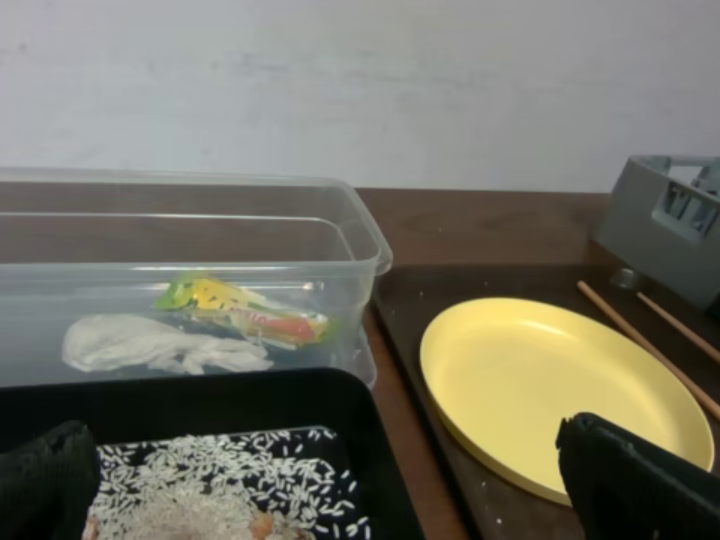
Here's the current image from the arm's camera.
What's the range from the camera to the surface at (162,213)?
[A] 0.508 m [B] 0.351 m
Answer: [B] 0.351 m
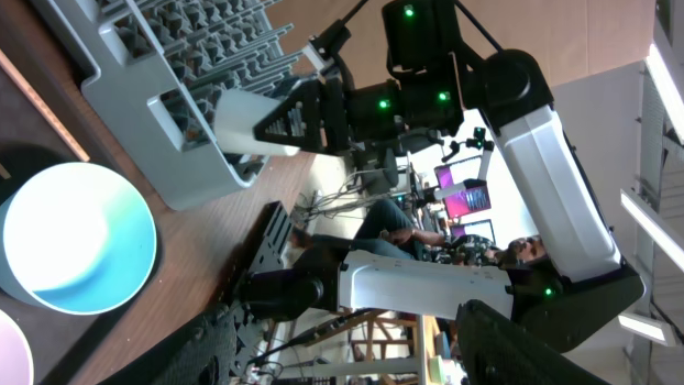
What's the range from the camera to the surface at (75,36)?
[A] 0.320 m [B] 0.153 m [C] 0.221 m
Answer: [A] 0.320 m
